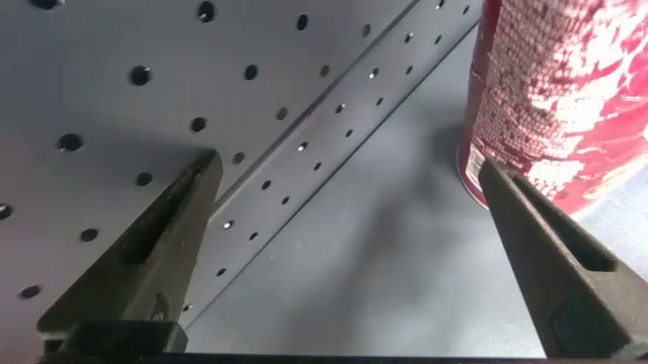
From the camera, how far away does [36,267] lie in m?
0.096

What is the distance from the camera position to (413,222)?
0.165 meters

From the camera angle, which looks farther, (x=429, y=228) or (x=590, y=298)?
(x=429, y=228)

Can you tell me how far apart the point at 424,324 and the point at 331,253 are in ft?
0.176

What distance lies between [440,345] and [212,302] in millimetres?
113

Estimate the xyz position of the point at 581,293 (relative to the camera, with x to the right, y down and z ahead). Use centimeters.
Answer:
(5.9, 2.5, 7.6)

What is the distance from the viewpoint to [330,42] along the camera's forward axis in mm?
124

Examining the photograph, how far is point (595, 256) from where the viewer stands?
83 mm

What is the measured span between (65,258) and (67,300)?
0.142ft

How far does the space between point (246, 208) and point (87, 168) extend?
0.068 m

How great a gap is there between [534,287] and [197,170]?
107mm

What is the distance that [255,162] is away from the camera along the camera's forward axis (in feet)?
0.445

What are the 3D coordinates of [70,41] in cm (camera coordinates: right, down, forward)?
(-5.5, -3.1, 7.1)

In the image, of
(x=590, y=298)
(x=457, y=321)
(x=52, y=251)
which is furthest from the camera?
(x=457, y=321)

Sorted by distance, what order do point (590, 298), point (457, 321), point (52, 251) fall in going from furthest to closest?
point (457, 321), point (52, 251), point (590, 298)

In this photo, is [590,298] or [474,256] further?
[474,256]

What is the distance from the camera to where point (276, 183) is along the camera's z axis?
0.154 meters

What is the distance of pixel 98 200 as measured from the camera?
0.097 m

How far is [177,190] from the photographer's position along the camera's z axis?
0.325 feet

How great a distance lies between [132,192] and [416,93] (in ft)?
0.504

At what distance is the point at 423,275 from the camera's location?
0.155m

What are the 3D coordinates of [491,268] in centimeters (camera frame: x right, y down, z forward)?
(7.6, 3.7, 15.1)
